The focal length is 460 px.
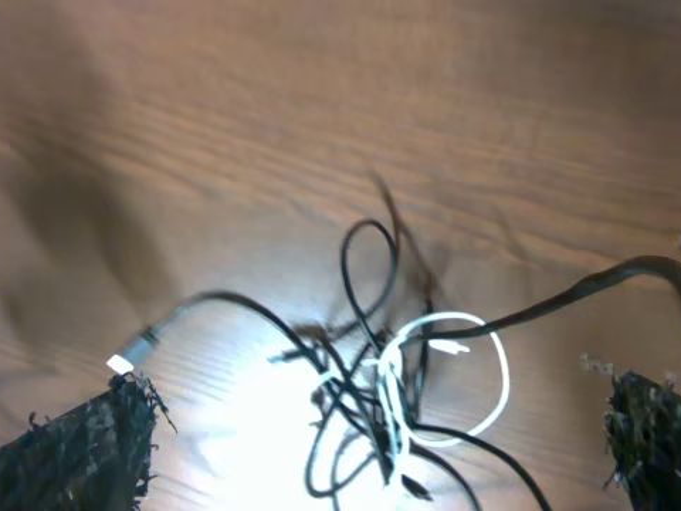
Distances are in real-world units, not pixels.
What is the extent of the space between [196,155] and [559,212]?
30.9cm

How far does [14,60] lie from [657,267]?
0.581 meters

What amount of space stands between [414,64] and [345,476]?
35.6 centimetres

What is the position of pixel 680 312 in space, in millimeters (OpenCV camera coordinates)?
(273, 46, 351)

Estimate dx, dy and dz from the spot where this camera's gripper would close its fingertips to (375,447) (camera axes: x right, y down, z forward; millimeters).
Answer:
(25, 133, 305)

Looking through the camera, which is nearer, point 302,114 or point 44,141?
point 302,114

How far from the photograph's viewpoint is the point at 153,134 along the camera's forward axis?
410 mm

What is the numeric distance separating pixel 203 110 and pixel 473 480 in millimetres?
393

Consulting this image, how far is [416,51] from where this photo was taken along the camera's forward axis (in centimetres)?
36.7

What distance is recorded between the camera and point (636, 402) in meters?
0.083

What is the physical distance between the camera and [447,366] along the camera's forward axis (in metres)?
0.385

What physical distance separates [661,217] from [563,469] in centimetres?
22.2

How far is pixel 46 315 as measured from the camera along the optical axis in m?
0.441

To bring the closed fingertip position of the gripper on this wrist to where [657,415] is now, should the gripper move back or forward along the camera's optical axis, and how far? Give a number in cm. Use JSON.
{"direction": "back", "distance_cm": 1.8}

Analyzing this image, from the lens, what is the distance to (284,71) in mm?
387

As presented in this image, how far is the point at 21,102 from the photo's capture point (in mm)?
429

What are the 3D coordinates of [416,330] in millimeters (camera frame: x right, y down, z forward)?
(65, 63, 387)

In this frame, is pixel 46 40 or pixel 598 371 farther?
pixel 46 40

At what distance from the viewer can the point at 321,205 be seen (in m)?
0.391

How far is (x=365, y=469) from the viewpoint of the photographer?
40.3cm

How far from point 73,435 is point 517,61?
38.0 cm

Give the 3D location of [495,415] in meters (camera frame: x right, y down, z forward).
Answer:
(0.132, 0.135, 0.381)

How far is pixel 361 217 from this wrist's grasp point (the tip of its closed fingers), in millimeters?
299

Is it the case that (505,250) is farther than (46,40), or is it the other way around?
(46,40)

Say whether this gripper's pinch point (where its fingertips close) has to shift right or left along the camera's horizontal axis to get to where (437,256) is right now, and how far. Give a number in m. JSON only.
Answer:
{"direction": "right", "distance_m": 0.075}
